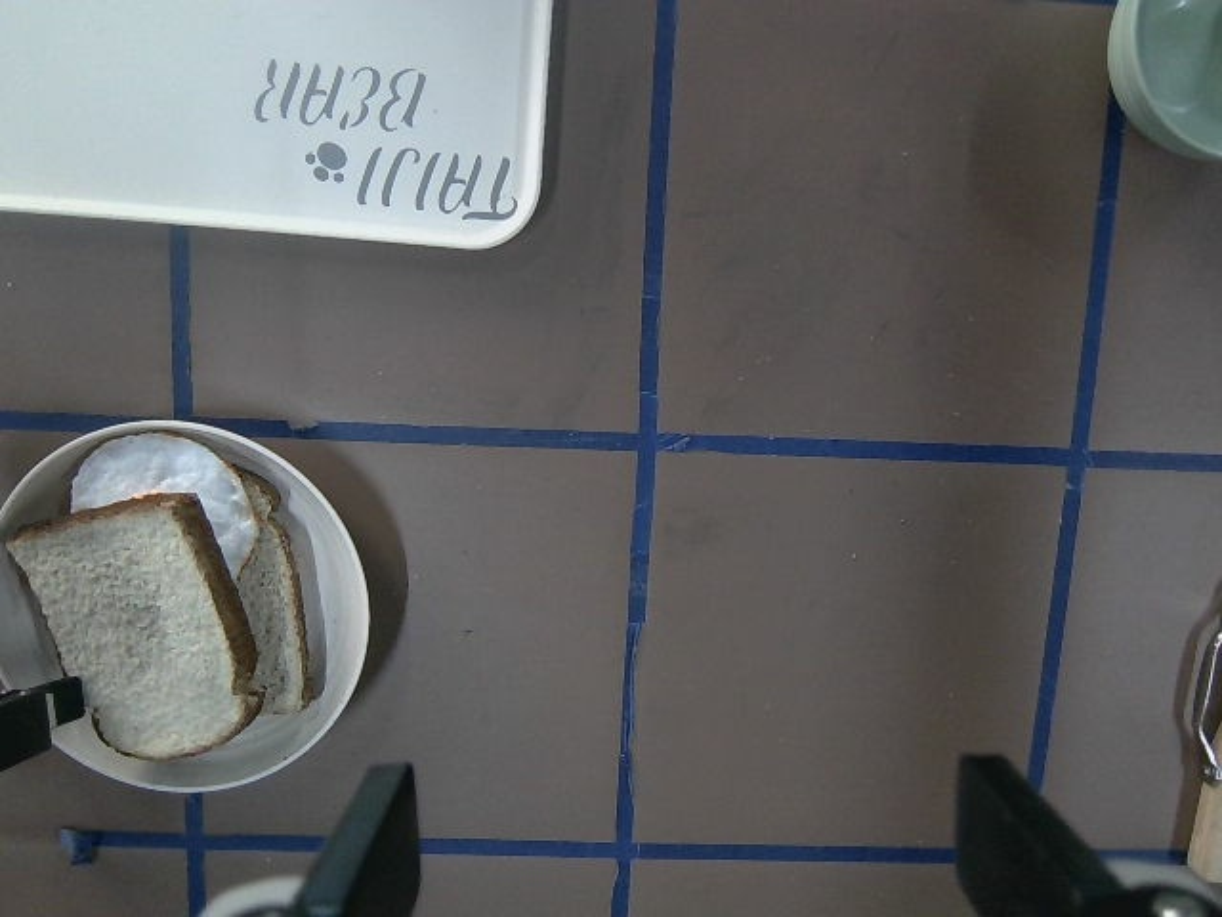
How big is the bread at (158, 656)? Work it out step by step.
Real size: about 13.6 cm
Edge pixels: (96, 508), (199, 751)
Size in pixels = sqrt((199 - 96)^2 + (751 - 508)^2) = 264 px
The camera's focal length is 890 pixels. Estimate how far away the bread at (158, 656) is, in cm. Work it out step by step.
Distance from the camera = focal length * real size / size in pixels = 890 * 13.6 / 264 = 45.8 cm
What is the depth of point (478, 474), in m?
0.477
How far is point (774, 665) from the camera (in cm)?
49.9
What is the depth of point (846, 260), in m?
0.465
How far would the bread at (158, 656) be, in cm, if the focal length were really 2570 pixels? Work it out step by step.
Distance from the camera = focal length * real size / size in pixels = 2570 * 13.6 / 264 = 132.4 cm
